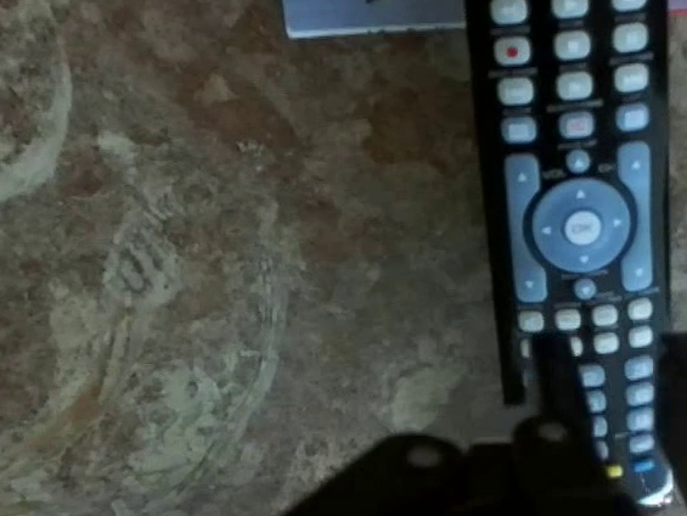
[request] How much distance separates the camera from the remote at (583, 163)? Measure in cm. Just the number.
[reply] 18.9
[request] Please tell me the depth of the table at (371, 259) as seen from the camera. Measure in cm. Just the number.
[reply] 25.9
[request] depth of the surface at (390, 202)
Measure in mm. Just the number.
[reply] 252
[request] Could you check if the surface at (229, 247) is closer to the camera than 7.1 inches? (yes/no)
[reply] No.
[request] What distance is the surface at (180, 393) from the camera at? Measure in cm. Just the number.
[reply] 28.0
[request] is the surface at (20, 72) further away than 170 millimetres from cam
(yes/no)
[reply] Yes.
